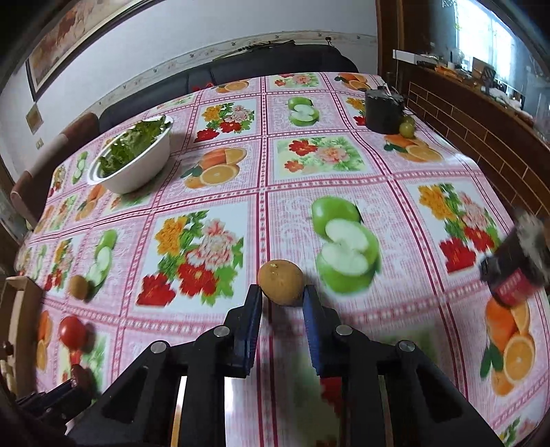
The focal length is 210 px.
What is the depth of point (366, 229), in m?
0.155
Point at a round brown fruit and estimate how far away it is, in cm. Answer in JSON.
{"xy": [281, 283], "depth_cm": 10.9}
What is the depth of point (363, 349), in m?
0.063
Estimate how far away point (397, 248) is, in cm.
14.0
